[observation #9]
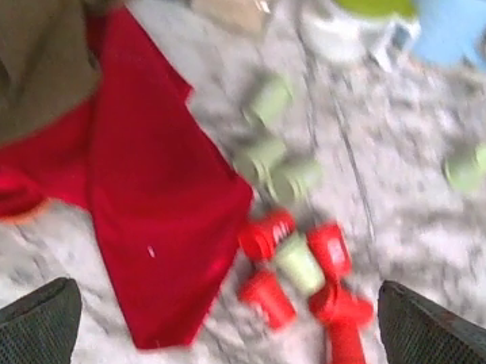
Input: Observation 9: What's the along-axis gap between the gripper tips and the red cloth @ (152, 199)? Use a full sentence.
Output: For the fingertips to be even with the red cloth @ (152, 199), the arm must advance 19.6 centimeters.
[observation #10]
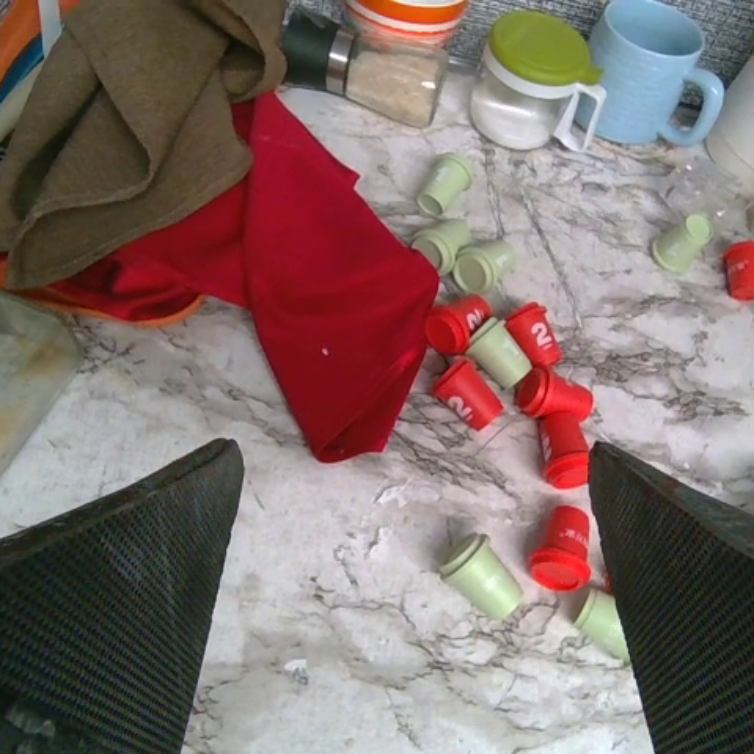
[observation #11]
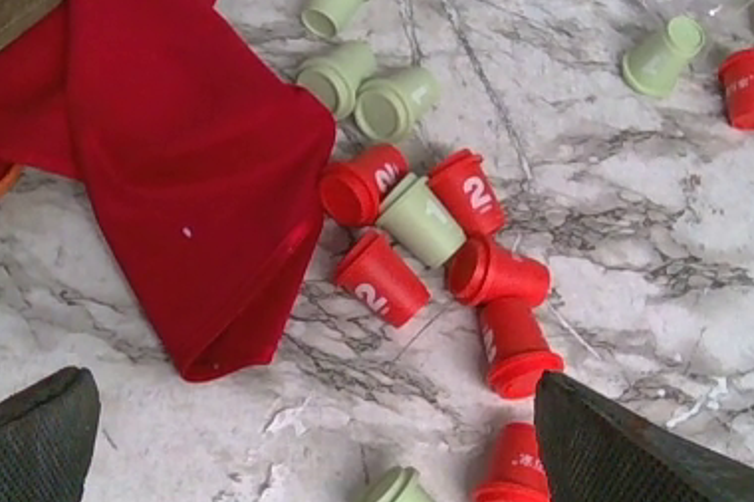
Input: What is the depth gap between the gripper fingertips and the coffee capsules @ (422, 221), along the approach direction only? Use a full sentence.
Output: Along the tool axis, the coffee capsules @ (422, 221) sit beyond the tool tip by 18.9 centimeters.
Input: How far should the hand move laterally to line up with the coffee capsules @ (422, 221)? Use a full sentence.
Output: To be in line with the coffee capsules @ (422, 221), the fingertips should slide 5.6 centimeters right.
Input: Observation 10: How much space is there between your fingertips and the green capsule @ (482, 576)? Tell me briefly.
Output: Distance from the fingertips to the green capsule @ (482, 576): 21.0 centimeters.
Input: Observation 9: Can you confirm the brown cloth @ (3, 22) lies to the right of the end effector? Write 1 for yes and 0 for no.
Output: 0
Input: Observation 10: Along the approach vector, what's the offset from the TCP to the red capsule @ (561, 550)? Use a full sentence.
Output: Ignoring sideways offset, the red capsule @ (561, 550) is ahead of the fingertips along the tool axis by 6.6 centimeters.
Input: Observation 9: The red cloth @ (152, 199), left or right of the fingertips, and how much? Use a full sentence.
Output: Taken left-right from the claw, the red cloth @ (152, 199) is located 5.6 centimeters left.
